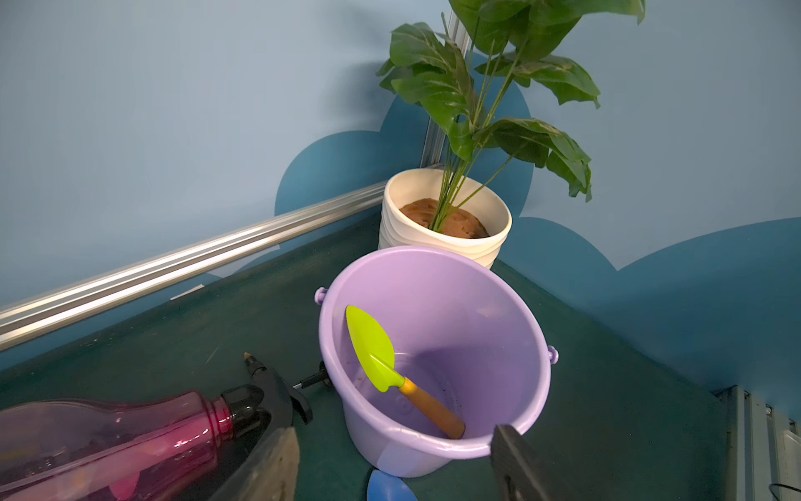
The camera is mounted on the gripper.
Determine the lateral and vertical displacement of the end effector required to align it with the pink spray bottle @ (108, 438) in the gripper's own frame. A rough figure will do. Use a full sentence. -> The alignment correction needed for the pink spray bottle @ (108, 438) in the end effector's frame is 0.22 metres left and 0.12 metres down.
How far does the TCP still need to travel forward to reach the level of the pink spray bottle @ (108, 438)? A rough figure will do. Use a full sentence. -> The forward distance from the fingertips along the gripper's axis to the pink spray bottle @ (108, 438) is 0.08 metres.
